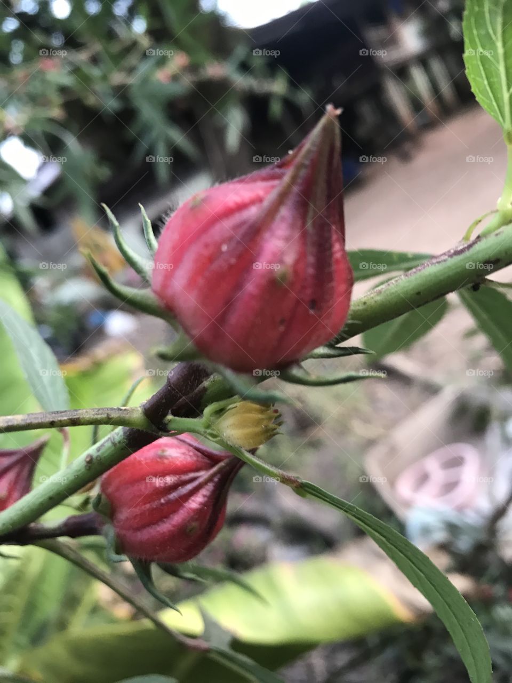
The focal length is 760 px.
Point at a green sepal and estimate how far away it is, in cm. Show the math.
Pixel: (207, 576)
Edges: (158, 563), (265, 600)
Span in pixels = √((265 - 158)² + (600 - 563)²) = 113 px
Real span ≈ 3.0 cm
Distance = focal length × real span / span in pixels = 760 × 3.0 / 113 = 20.2 cm
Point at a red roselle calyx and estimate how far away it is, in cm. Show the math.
Pixel: (263, 259)
Edges: (207, 355), (336, 111)
Span in pixels = √((336 - 207)² + (355 - 111)²) = 276 px
Real span ≈ 4.7 cm
Distance = focal length × real span / span in pixels = 760 × 4.7 / 276 = 12.9 cm
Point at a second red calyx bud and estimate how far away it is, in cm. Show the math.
Pixel: (168, 499)
Edges: (117, 539), (229, 453)
Span in pixels = √((229 - 117)² + (539 - 453)²) = 141 px
Real span ≈ 3.0 cm
Distance = focal length × real span / span in pixels = 760 × 3.0 / 141 = 16.2 cm
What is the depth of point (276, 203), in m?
0.13
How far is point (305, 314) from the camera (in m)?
0.13
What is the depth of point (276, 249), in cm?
12.9
